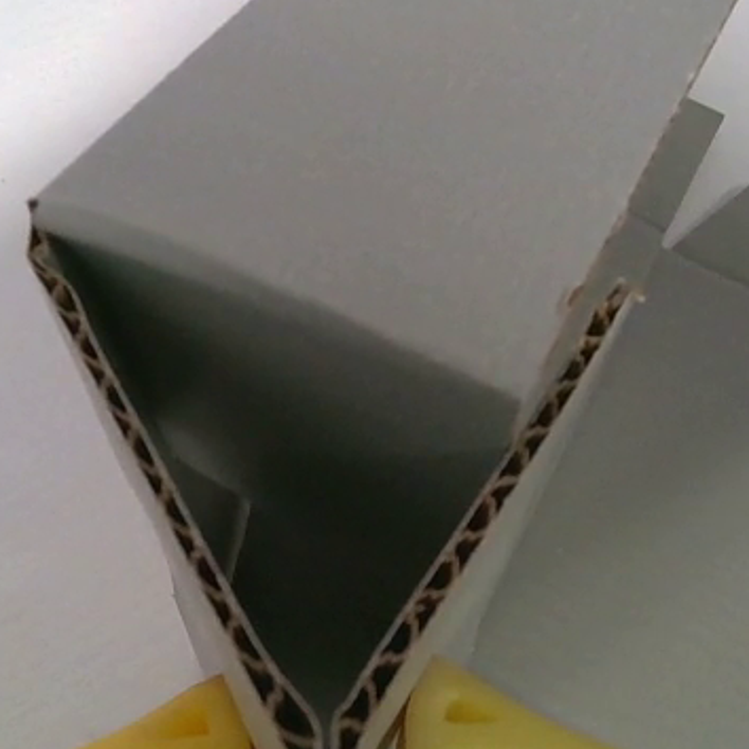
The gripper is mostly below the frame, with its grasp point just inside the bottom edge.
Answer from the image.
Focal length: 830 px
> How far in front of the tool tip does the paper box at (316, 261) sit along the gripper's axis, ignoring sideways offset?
15 mm.
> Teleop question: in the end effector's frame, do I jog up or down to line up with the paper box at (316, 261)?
Up.
